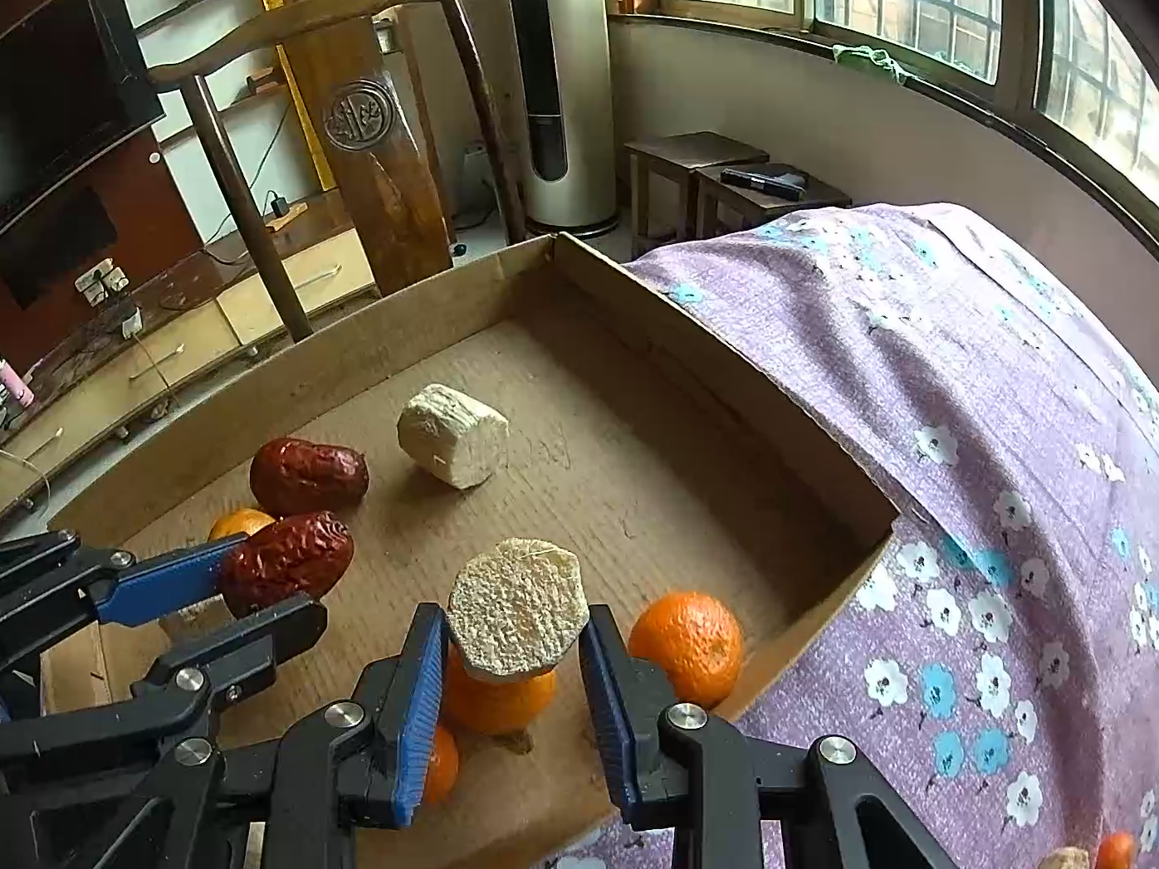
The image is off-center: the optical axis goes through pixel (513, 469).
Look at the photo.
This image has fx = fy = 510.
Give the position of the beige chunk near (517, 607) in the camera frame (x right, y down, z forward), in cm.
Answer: 0.2, 2.7, 11.0
